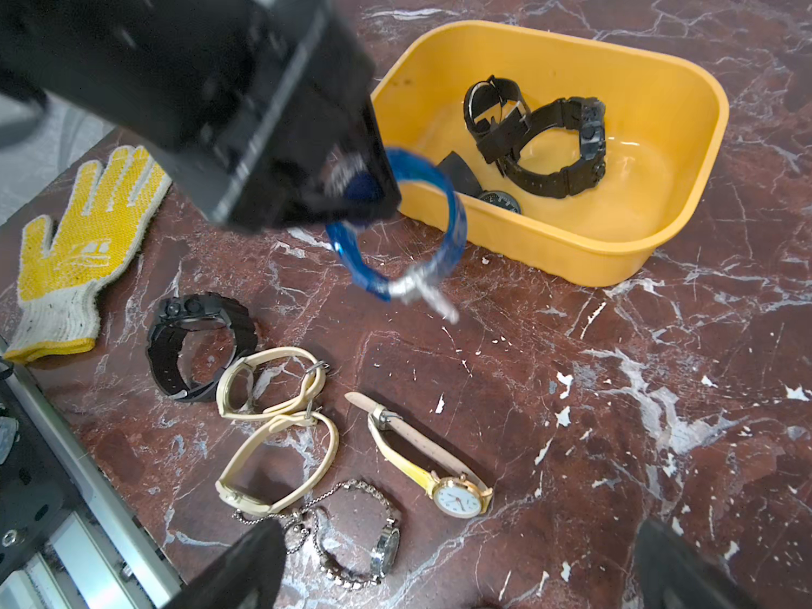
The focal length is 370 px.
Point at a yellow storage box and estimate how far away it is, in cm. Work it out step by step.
Position in the image: (568, 265)
Opposite edges: (496, 253), (577, 37)
Apparent size = sqrt((577 - 496)^2 + (253 - 37)^2) = 231 px
Physical size ≈ 16.7 cm
Distance = focal length * physical size / apparent size = 370 * 16.7 / 231 = 26.7 cm
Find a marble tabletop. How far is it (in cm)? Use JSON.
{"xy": [793, 393], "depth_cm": 22.9}
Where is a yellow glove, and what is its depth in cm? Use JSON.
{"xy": [85, 247], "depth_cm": 35.7}
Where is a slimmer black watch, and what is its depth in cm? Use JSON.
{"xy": [493, 108], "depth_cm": 33.9}
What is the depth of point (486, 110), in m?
0.331
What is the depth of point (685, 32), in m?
0.363
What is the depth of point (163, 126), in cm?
10.4
